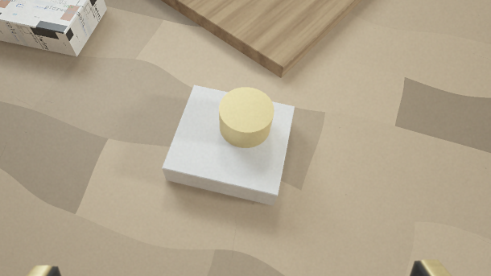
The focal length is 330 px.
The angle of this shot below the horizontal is 59 deg.
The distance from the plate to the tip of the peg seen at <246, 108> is 1.8 cm.
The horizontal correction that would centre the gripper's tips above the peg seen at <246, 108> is 10.4 cm.
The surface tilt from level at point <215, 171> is 0 deg.
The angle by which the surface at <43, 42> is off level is 90 deg.
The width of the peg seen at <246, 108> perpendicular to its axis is 3.2 cm.
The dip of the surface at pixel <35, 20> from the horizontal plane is 0 deg.
